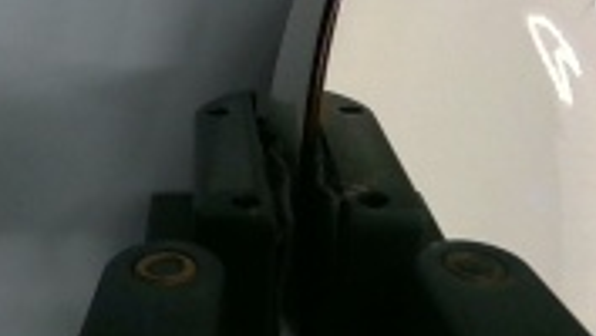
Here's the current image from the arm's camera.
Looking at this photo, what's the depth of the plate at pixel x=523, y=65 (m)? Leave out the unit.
0.187
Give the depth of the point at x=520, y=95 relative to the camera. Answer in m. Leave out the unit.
0.186
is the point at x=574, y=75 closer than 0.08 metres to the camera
no
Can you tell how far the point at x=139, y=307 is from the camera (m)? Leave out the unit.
0.065
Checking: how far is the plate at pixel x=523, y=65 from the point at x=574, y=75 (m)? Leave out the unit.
0.019
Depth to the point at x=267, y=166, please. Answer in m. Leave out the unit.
0.091
